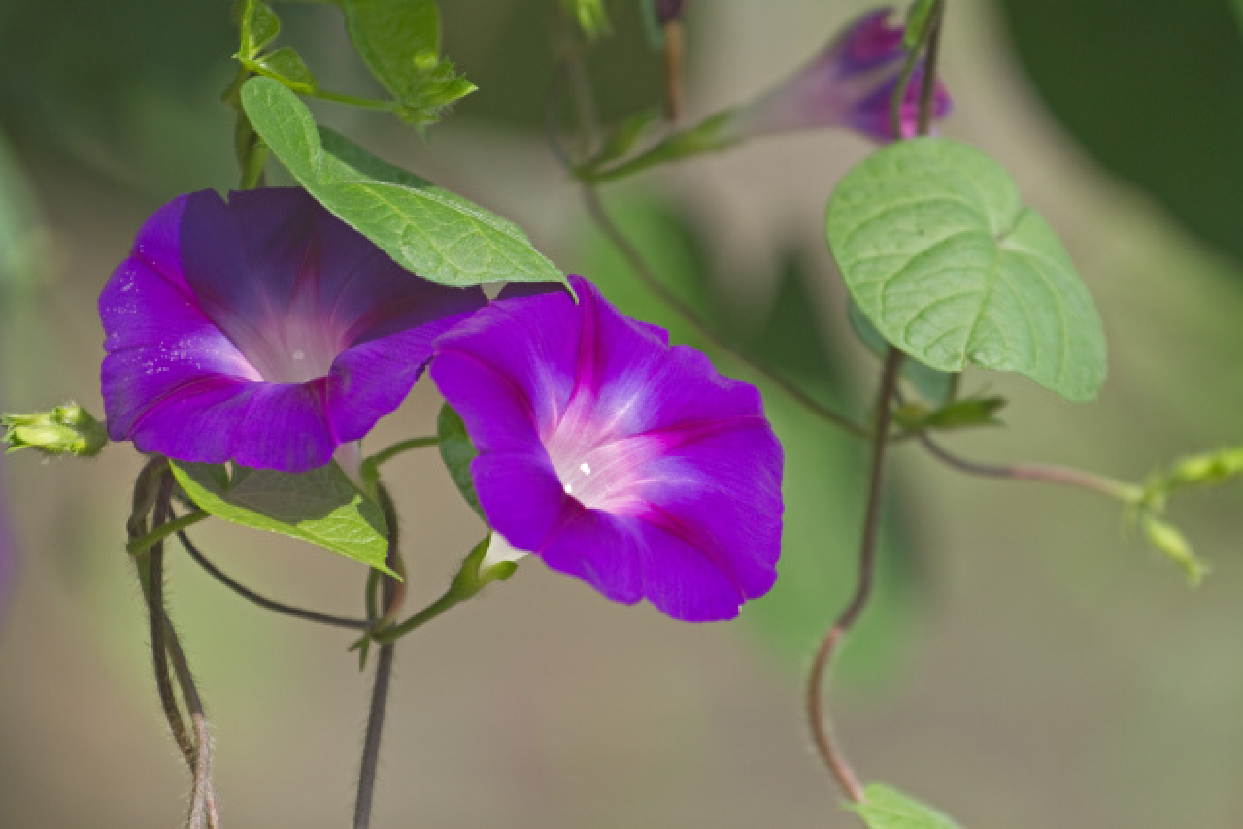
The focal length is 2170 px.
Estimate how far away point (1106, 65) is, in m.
0.51
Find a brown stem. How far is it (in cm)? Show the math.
Position in the image: (859, 593)
Opposite edges: (847, 795), (894, 348)
Size in pixels = √((894 − 847)² + (795 − 348)²) = 449 px
Real size ≈ 7.6 cm
Depth = focal length × real size ÷ size in pixels = 2170 × 7.6 ÷ 449 = 36.7 cm
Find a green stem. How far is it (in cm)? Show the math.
Position in the image: (1040, 474)
Opposite edges: (919, 441), (1142, 494)
Size in pixels = √((1142 − 919)² + (494 − 441)²) = 229 px
Real size ≈ 4.2 cm
Depth = focal length × real size ÷ size in pixels = 2170 × 4.2 ÷ 229 = 39.8 cm
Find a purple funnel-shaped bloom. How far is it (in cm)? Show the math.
Position in the image: (263, 332)
Opposite edges: (107, 344), (484, 301)
Size in pixels = √((484 − 107)² + (344 − 301)²) = 379 px
Real size ≈ 5.1 cm
Depth = focal length × real size ÷ size in pixels = 2170 × 5.1 ÷ 379 = 29.2 cm
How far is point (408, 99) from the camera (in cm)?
31.0
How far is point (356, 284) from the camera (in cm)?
30.4
